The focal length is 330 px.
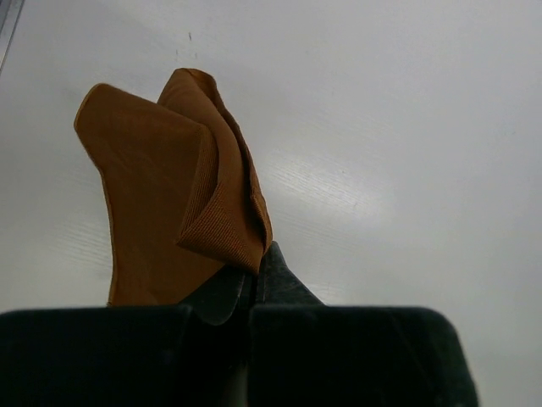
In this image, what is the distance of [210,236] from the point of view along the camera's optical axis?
11.2cm

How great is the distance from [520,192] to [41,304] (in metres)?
0.704

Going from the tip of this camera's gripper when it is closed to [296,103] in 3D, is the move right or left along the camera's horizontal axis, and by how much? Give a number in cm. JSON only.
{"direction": "right", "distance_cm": 3.5}

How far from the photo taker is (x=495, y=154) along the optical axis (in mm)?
517

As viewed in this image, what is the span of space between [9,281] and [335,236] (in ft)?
1.260

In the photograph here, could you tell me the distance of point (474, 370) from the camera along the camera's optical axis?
581 mm

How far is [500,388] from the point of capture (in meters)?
0.609

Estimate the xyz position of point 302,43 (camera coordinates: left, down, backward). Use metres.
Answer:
(-0.036, -0.200, -0.401)

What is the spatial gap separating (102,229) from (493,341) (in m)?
0.656

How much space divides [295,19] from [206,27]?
10.7cm

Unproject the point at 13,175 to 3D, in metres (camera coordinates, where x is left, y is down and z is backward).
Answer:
(0.266, -0.033, -0.335)

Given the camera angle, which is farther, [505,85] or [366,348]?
[505,85]

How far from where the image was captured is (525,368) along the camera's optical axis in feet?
2.031

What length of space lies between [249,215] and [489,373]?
0.686m

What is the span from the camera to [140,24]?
347mm

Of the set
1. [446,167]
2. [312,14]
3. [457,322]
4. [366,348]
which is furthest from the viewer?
[457,322]

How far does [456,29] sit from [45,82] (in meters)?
0.519

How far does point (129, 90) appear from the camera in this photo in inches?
13.97

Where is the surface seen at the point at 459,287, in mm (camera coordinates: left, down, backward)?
(-305, 129, -539)

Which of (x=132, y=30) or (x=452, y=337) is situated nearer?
(x=452, y=337)

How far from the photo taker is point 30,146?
33.6 cm

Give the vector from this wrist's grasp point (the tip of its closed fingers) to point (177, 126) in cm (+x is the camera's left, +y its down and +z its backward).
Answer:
(4.0, -5.5, -0.8)

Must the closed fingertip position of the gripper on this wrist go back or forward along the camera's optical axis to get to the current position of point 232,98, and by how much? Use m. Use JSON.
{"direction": "forward", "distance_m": 0.238}

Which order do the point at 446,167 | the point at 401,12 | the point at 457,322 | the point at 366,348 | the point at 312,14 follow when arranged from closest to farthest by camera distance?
the point at 366,348
the point at 312,14
the point at 401,12
the point at 446,167
the point at 457,322

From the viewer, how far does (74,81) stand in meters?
0.338

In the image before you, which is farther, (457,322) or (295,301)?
(457,322)

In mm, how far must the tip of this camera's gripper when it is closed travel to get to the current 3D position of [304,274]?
316
